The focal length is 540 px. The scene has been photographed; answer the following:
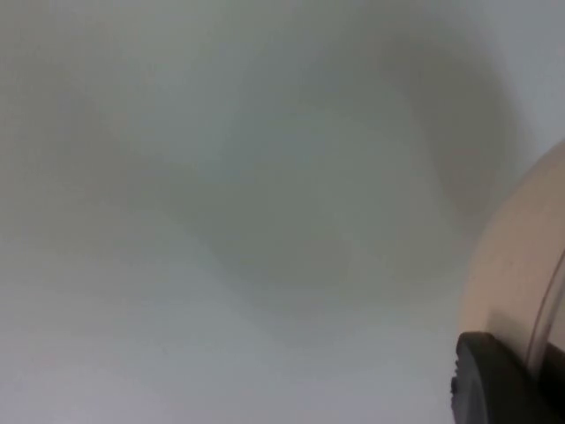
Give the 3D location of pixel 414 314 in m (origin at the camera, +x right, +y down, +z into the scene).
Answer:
(0.061, 0.044, 0.257)

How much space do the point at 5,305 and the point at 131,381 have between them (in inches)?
2.44

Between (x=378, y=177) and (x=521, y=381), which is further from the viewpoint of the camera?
(x=378, y=177)

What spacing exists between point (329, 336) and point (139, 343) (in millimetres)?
86

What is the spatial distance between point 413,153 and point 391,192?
0.79 inches

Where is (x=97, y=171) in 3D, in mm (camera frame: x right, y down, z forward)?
(-79, -21, 227)

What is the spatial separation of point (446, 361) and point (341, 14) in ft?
0.549

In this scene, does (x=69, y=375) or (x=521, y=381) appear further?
(x=69, y=375)

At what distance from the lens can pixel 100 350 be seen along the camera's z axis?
0.781 feet

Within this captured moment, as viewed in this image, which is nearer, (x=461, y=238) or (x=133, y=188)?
(x=133, y=188)

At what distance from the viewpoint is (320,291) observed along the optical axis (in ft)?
0.816

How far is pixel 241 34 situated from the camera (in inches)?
8.97

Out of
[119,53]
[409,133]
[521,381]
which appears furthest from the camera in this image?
[409,133]

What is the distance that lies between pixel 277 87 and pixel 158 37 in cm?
5.3

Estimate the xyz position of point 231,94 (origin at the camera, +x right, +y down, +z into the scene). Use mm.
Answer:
(-23, -54, 231)

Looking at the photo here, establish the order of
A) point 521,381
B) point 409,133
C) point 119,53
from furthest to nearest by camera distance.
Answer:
point 409,133 > point 119,53 > point 521,381

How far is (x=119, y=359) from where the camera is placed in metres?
0.240

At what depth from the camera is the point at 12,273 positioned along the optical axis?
0.750ft

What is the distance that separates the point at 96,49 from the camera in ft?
0.725

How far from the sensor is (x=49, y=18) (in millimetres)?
217

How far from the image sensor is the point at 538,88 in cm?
24.9

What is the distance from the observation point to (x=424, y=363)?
0.261 meters

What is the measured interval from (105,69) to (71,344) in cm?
11.7
